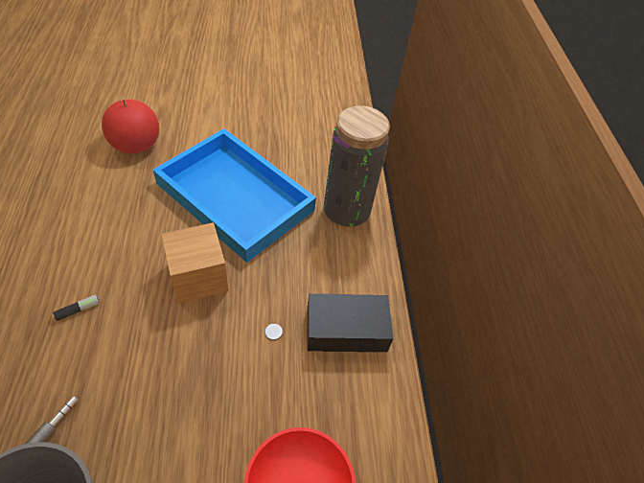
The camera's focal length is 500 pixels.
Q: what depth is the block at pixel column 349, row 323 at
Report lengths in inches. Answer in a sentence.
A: The depth of the block at pixel column 349, row 323 is 20.1 inches.
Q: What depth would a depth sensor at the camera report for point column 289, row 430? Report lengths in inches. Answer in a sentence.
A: From the viewpoint of this photo, point column 289, row 430 is 17.7 inches away.
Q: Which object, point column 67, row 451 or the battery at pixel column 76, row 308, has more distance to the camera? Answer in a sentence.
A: Of point column 67, row 451 and the battery at pixel column 76, row 308, the camera is farther from the battery at pixel column 76, row 308.
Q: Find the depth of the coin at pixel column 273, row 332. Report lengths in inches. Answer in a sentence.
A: In camera coordinates, the coin at pixel column 273, row 332 has a depth of 20.9 inches.
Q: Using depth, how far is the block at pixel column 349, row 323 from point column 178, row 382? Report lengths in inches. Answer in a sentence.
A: The straight-line distance between the block at pixel column 349, row 323 and point column 178, row 382 is 7.0 inches.
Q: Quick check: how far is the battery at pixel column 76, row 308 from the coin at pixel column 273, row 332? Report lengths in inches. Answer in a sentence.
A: The 3D distance between the battery at pixel column 76, row 308 and the coin at pixel column 273, row 332 comes to 8.1 inches.
